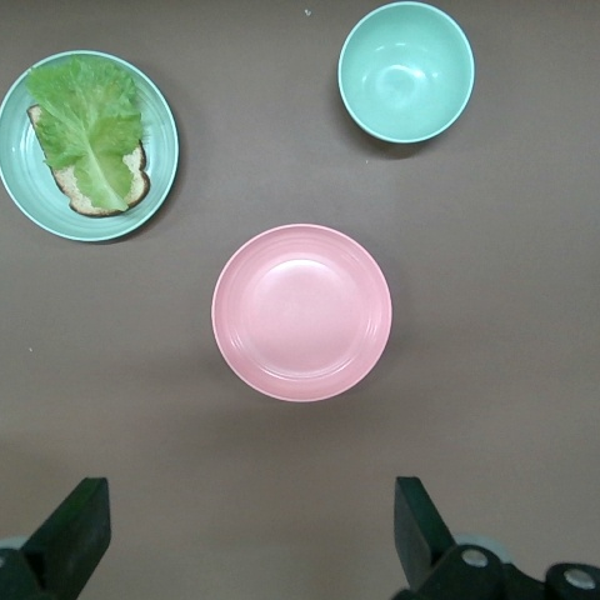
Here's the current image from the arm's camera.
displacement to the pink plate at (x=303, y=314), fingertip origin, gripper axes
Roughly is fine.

0.03 metres to the right, 0.02 metres up, 0.39 metres forward.

